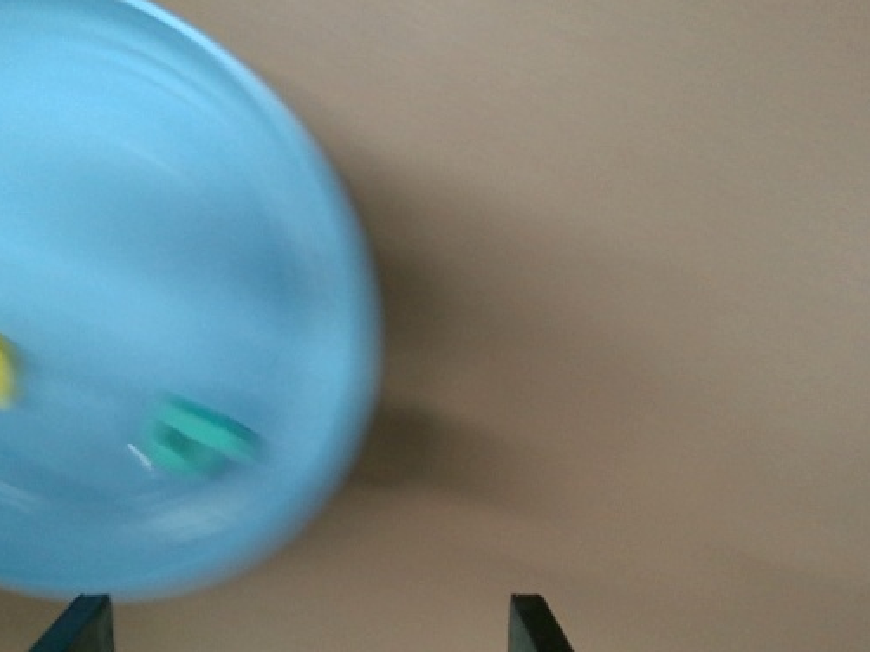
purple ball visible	no
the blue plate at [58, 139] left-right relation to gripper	left
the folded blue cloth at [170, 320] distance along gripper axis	no folded blue cloth in this image
